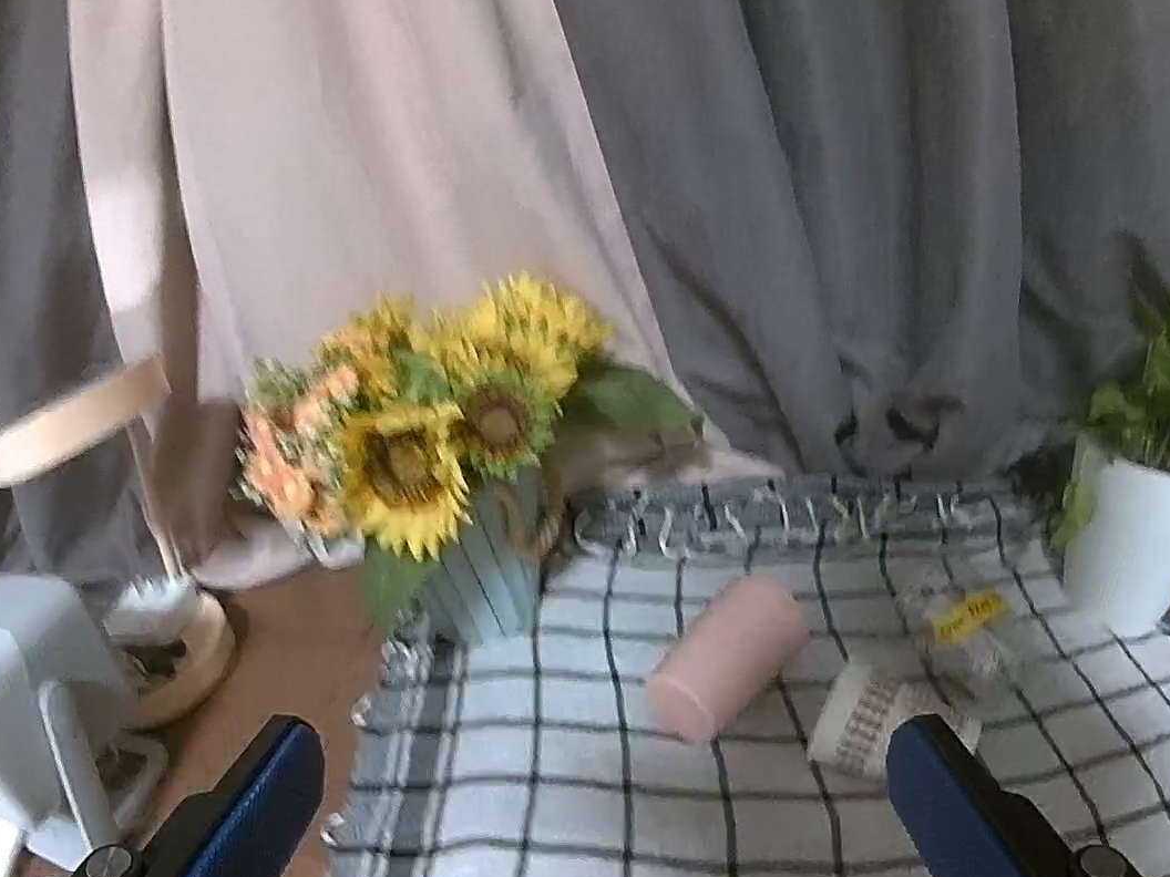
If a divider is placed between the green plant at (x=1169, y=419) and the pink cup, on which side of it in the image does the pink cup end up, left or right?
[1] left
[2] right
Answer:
[1]
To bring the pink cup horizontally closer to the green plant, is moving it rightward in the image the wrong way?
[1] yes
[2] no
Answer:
[2]
